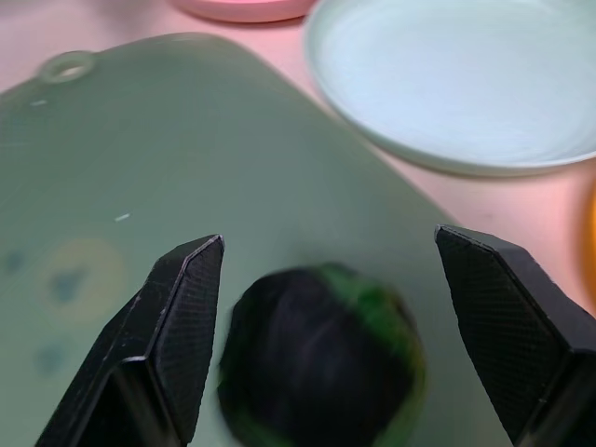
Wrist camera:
[request] I need to know if pixel x=492, y=392 is closer than 4.9 inches to the camera. Return a boolean.
[reply] true
[request] From the camera's point of view, is pixel x=188, y=336 or pixel x=561, y=191 farther away?
[reply] pixel x=561, y=191
[request] Pixel x=380, y=403 — depth in inches?
[reply] 3.6 inches
[request] How much more distant from the viewpoint is pixel x=537, y=19 than pixel x=334, y=314 in inches?
[reply] 5.9 inches
